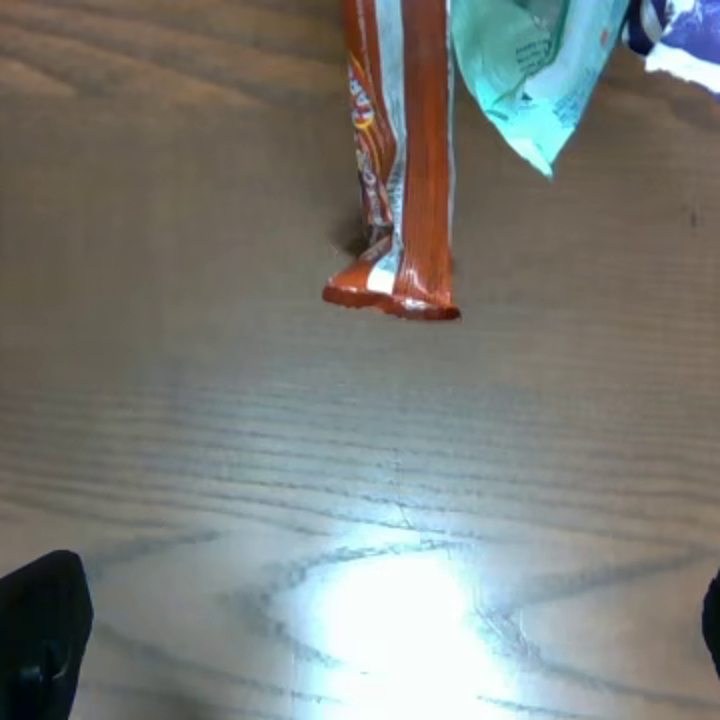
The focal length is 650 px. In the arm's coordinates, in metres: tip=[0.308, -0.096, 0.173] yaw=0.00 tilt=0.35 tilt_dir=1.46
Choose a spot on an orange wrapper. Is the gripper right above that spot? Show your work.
Orange wrapper: at (413, 157)
Where the gripper would land: (375, 391)
Error right in the image ≈ 0.012 m
Error up in the image ≈ 0.088 m
Image right, in the arm's axes = (cos(yaw), sin(yaw)) = (cos(0.00), sin(0.00)) = (1.000, 0.000)
Image up, in the arm's axes = (-sin(yaw), cos(yaw)) = (0.000, 1.000)
Move = error right × image right + error up × image up = 0.012 × (1.000, 0.000) + 0.088 × (0.000, 1.000) = (0.012, 0.088) m
Target = tip + move = (0.308, -0.096) + (0.012, 0.088) = (0.320, -0.008) m
Length of the move = √(0.012² + 0.088²) = 0.089 m
Lined up (within 0.02 m)? 0.089 ≥ 0.02, so no
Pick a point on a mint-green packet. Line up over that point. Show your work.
Mint-green packet: at (533, 43)
Where the gripper would land: (375, 391)
Error right in the image ≈ 0.052 m
Error up in the image ≈ 0.127 m
Image right, in the arm's axes = (cos(yaw), sin(yaw)) = (cos(0.00), sin(0.00)) = (1.000, 0.000)
Image up, in the arm's axes = (-sin(yaw), cos(yaw)) = (0.000, 1.000)
Move = error right × image right + error up × image up = 0.052 × (1.000, 0.000) + 0.127 × (0.000, 1.000) = (0.052, 0.127) m
Target = tip + move = (0.308, -0.096) + (0.052, 0.127) = (0.360, 0.031) m
Length of the move = √(0.052² + 0.127²) = 0.137 m
Lined up to begin with (within 0.02 m)? 0.137 ≥ 0.02, so no
